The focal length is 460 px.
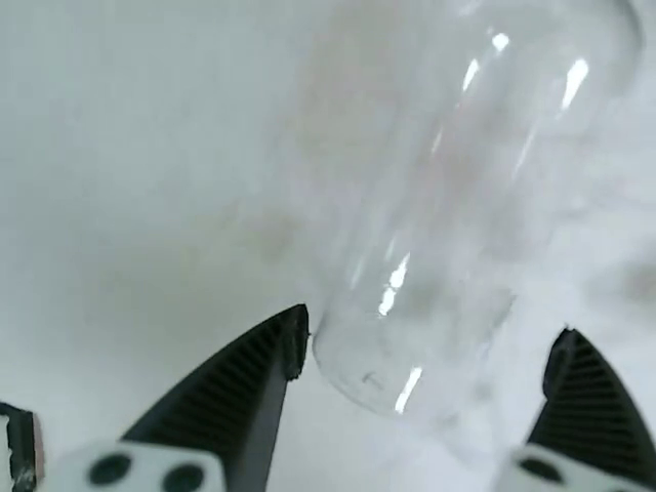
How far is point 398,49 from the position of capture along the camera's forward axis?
0.126 meters

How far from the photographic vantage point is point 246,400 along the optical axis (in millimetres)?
94

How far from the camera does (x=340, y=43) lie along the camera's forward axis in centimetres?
12.4

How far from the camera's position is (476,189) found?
142 mm

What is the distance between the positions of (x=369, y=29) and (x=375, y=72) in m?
0.011

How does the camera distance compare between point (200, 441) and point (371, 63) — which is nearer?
point (200, 441)

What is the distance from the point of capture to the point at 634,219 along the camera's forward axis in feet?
0.440

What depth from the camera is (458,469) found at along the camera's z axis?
17.9 cm

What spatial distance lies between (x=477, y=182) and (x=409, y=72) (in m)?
0.039

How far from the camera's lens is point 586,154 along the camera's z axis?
0.132 m

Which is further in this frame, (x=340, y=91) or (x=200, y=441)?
(x=340, y=91)

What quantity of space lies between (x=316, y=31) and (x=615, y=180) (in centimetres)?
9.3

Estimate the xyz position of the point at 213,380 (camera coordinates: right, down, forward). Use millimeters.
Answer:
(-26, 29, 99)

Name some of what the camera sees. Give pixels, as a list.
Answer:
- clear bottle (451, 196)

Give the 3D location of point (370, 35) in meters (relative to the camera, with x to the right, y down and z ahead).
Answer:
(0.009, -0.056, 0.124)

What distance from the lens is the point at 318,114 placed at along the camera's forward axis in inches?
5.16

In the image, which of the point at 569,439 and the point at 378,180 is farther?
the point at 378,180
